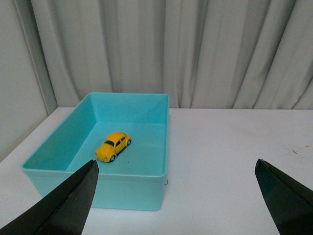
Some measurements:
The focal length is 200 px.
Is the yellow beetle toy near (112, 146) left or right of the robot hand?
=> Left.
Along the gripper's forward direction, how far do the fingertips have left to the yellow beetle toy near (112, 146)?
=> 28.5 centimeters.
